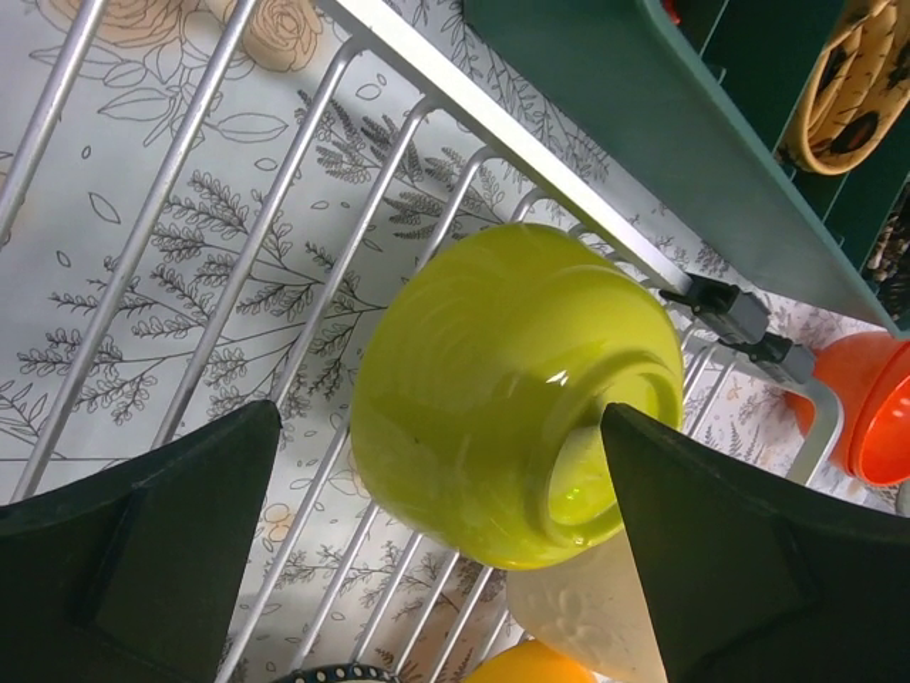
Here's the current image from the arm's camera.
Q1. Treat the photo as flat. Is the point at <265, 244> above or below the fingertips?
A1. Above.

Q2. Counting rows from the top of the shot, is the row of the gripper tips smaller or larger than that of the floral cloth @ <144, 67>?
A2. Larger.

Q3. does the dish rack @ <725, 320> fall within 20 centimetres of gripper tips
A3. Yes.

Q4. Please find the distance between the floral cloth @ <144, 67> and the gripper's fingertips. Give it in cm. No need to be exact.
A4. 12 centimetres.

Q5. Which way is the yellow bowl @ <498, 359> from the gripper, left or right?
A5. Right.

